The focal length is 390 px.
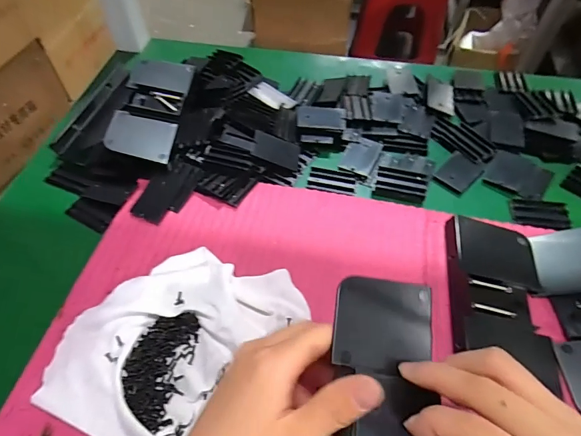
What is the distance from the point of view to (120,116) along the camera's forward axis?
1.375 ft

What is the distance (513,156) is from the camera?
1.496 feet

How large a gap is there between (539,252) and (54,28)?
1721 millimetres

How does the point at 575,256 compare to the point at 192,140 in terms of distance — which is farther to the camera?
the point at 192,140

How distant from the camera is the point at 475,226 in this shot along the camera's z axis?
1.214ft

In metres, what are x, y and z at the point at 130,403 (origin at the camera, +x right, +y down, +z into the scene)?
(-0.121, 0.139, 0.285)

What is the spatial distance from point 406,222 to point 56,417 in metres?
0.350

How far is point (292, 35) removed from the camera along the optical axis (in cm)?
147.0

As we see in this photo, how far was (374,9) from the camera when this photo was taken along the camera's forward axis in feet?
4.914

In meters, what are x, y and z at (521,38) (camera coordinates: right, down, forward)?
(0.824, -0.644, 1.440)

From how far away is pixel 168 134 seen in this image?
0.434m

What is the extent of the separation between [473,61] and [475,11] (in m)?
0.288

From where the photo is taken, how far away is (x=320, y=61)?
0.571 meters

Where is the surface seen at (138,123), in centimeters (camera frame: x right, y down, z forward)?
(-17.1, -10.7, 42.5)

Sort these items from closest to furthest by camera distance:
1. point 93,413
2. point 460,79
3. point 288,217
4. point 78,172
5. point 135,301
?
point 93,413
point 135,301
point 288,217
point 78,172
point 460,79

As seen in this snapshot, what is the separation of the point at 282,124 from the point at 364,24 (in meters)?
1.300

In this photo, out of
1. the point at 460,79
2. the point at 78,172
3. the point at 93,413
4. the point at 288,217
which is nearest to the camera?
the point at 93,413

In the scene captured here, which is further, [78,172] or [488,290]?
[78,172]

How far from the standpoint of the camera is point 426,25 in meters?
1.526

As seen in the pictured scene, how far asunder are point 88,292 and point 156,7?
6.359ft

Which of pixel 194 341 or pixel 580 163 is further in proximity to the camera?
pixel 580 163

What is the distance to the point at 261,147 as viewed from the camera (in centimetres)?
43.2

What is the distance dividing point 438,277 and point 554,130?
0.842 ft
